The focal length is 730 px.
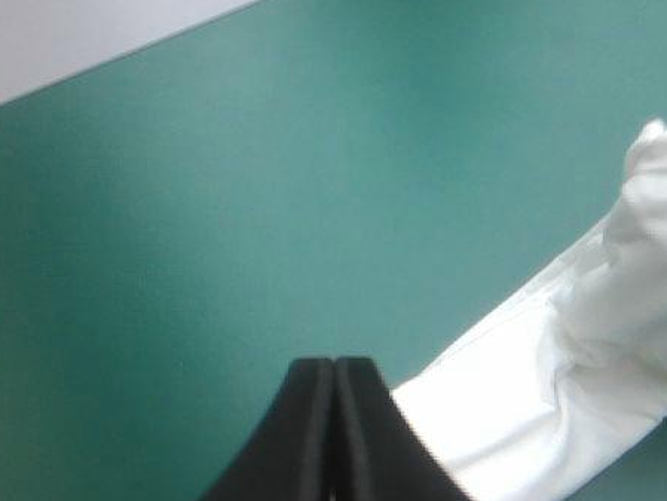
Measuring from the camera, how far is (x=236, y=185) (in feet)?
1.900

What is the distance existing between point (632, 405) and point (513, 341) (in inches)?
3.09

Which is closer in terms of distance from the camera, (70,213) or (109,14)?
(70,213)

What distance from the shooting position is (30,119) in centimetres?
62.9

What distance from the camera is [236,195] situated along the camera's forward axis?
0.575m

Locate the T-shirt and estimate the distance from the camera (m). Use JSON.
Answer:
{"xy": [574, 370], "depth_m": 0.472}

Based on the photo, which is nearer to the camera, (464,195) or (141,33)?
(464,195)

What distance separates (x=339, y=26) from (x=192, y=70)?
137 millimetres

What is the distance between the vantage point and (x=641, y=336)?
41.2 centimetres

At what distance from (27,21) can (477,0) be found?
62.68 inches

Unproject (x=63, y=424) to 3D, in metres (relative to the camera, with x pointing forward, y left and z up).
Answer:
(0.501, 0.181, -0.116)

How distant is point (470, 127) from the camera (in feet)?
1.924

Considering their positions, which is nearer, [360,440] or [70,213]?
[360,440]

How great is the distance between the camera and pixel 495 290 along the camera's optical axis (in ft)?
1.701

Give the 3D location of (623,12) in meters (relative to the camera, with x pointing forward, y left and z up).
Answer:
(0.630, -0.249, 0.205)

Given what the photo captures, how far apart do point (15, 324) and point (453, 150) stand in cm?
35.3

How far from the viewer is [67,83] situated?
645 mm

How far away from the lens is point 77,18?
1883 mm
